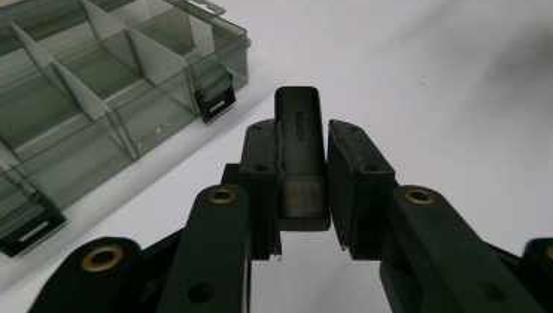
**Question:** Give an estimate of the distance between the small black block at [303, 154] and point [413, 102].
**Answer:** 15.6 centimetres.

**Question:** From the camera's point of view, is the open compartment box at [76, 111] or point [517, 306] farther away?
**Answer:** The open compartment box at [76, 111].

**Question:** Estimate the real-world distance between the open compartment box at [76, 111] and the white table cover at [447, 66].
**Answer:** 27.3 centimetres.

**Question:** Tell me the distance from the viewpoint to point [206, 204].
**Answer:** 7.0 centimetres.

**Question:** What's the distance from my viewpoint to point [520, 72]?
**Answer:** 24.6 centimetres.

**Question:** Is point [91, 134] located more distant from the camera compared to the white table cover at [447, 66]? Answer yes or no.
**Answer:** No.

